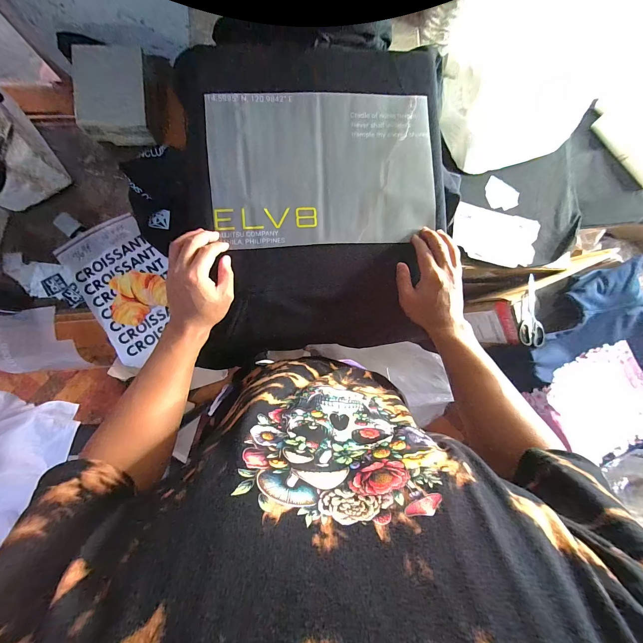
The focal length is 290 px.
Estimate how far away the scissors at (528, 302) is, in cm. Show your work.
Opposite edges: (528, 277), (541, 345)
Physical span across the line of sight: about 17.1 cm
Span in pixels = sqrt((541 - 528)^2 + (345 - 277)^2) = 69 px
Distance from the camera = focal length * physical span / span in pixels = 290 * 17.1 / 69 = 71.9 cm
